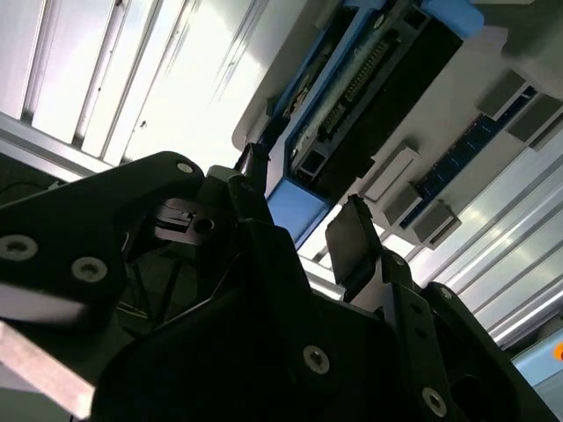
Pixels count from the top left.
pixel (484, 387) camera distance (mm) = 90
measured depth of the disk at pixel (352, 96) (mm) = 117
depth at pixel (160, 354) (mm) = 61
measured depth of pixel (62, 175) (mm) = 300
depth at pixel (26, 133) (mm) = 279
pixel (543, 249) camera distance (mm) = 348
